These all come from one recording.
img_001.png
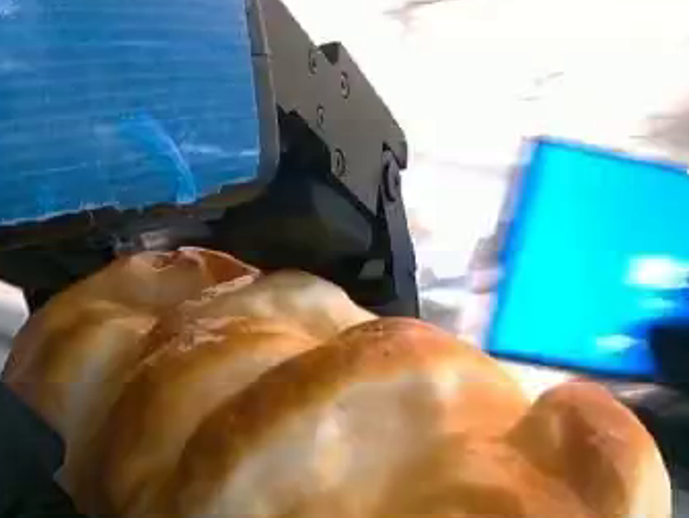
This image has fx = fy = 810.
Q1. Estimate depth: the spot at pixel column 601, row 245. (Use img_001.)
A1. approx. 1.36 m

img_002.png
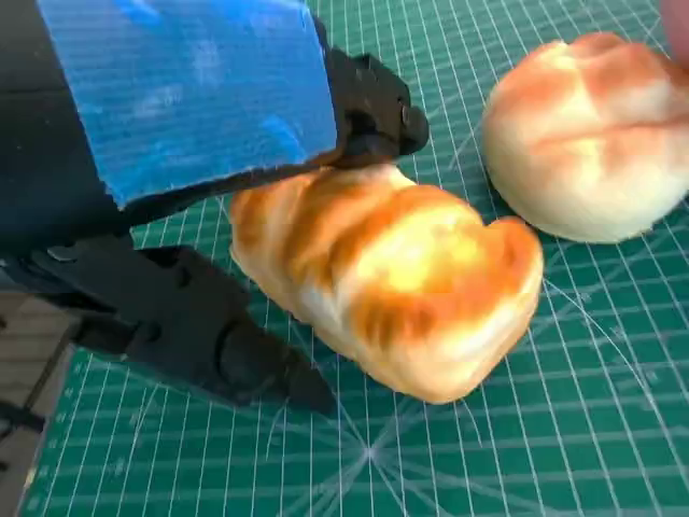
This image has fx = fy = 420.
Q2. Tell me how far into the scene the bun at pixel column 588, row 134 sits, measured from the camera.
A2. approx. 0.13 m

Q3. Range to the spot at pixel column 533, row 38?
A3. approx. 0.23 m

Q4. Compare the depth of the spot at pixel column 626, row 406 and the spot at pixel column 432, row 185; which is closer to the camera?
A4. the spot at pixel column 626, row 406

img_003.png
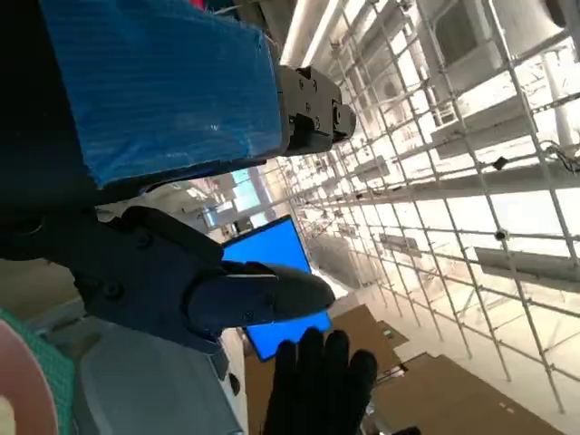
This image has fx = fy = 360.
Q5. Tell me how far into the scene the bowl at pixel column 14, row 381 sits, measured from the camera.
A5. approx. 0.29 m

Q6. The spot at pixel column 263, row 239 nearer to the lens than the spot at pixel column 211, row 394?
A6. no

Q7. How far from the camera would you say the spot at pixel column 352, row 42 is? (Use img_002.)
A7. approx. 0.26 m

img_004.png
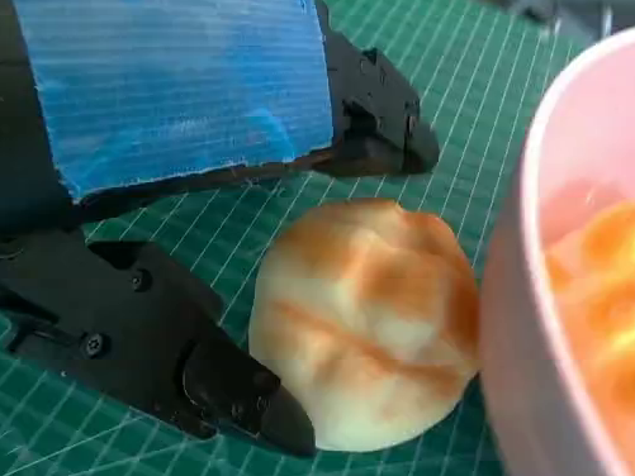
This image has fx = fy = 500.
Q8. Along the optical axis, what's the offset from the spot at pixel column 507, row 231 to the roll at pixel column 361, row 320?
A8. approx. 0.03 m

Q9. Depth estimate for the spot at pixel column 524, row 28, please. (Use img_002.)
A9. approx. 0.23 m

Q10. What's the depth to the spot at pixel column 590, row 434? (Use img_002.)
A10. approx. 0.12 m

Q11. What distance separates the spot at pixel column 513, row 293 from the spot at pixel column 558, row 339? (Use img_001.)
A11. approx. 0.11 m

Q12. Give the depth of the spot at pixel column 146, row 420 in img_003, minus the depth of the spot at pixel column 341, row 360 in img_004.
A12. 0.94 m

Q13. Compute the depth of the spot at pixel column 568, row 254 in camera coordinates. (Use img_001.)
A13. approx. 1.35 m

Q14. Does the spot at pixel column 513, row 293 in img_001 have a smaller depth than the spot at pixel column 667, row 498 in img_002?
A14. no

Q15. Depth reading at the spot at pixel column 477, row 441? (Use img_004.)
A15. approx. 0.16 m

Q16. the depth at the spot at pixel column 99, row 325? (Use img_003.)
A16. approx. 1.08 m

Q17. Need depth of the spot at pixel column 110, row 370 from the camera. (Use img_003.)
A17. approx. 1.05 m

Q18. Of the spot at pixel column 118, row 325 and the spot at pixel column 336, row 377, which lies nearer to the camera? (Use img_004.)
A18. the spot at pixel column 118, row 325

